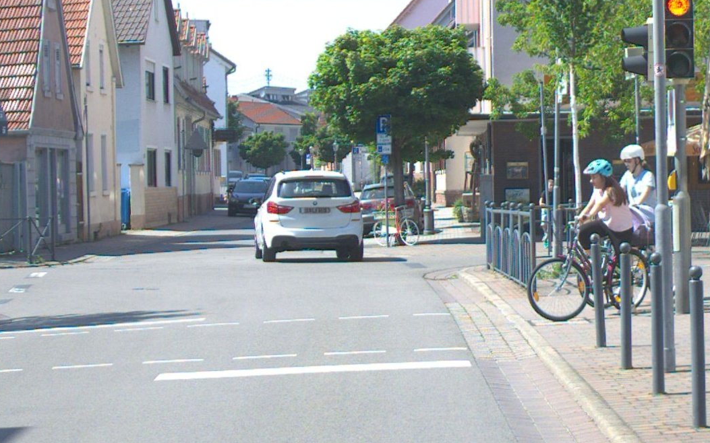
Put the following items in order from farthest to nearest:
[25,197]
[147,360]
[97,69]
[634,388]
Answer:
[97,69] > [25,197] > [147,360] > [634,388]

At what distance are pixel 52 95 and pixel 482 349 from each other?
35095 mm

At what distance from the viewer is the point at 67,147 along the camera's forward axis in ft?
182

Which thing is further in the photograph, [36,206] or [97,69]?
[97,69]

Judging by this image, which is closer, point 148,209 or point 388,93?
point 388,93

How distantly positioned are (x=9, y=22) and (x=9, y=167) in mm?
7208

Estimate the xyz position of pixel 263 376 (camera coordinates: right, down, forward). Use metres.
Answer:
(-0.69, 1.17, 17.58)

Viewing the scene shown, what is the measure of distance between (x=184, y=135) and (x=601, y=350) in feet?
198

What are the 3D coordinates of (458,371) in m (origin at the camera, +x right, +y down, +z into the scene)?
(0.77, 1.11, 17.23)

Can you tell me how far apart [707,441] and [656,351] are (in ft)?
18.0

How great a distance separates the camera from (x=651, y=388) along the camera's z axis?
15.2 meters

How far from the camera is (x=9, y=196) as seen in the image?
48.7 meters

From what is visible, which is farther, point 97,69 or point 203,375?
point 97,69

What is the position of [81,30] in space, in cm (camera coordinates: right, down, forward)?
(-678, -471, 5748)

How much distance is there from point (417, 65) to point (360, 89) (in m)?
1.58

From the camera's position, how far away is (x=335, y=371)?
1753 centimetres

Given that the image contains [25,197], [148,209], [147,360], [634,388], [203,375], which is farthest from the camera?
[148,209]

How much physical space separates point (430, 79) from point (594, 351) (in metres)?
34.4

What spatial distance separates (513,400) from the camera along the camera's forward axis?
15.2m

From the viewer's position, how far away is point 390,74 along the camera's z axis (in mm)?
52190

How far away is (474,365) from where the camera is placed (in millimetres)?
17664

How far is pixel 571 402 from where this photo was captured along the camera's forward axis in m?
15.1

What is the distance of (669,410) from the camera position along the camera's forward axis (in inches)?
550
